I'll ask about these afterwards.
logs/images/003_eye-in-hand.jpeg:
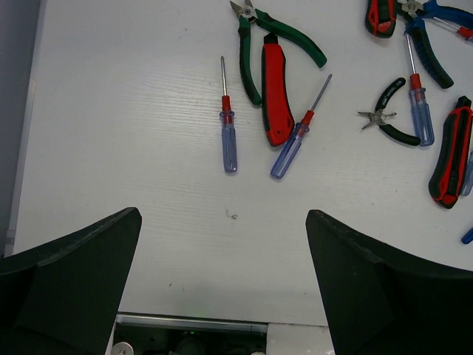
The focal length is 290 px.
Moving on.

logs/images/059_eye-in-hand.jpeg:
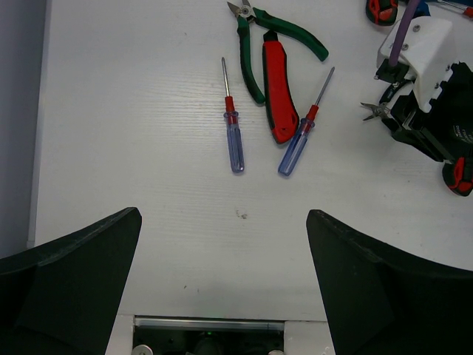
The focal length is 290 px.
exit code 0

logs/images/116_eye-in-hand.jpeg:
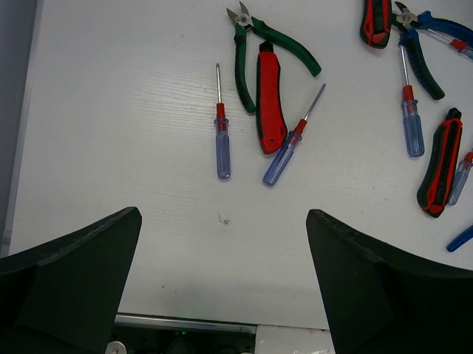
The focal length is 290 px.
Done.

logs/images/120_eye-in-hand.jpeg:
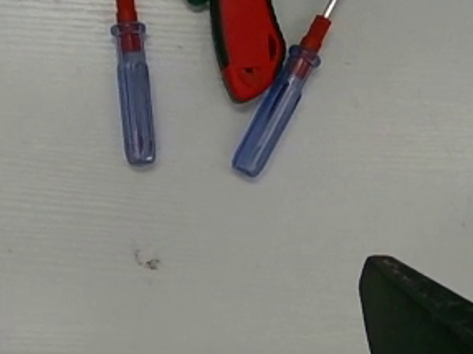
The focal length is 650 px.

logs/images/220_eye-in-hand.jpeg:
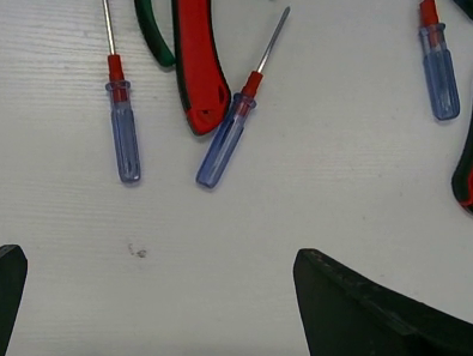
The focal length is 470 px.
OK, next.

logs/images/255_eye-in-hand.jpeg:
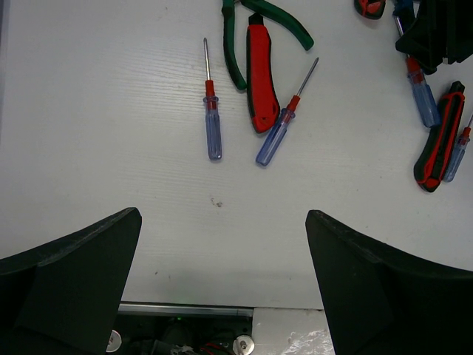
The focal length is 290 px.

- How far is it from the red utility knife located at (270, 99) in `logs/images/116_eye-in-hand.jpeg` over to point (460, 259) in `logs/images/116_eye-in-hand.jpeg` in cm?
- ~36.1 centimeters
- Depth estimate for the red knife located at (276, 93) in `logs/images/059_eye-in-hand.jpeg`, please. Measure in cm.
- ~37.8 centimeters
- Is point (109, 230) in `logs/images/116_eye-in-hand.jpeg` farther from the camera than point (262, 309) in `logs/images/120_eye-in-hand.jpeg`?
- nope
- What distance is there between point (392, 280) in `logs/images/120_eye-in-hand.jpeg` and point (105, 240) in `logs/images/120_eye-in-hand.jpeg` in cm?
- ~27.0 centimeters
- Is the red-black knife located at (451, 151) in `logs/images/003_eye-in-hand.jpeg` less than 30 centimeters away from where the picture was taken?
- nope
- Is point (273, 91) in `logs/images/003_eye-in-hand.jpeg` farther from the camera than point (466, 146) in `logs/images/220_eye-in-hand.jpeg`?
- nope
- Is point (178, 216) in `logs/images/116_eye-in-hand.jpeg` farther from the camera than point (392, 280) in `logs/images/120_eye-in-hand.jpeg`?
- yep
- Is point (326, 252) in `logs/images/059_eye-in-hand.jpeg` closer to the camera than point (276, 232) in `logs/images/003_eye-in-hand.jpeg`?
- yep
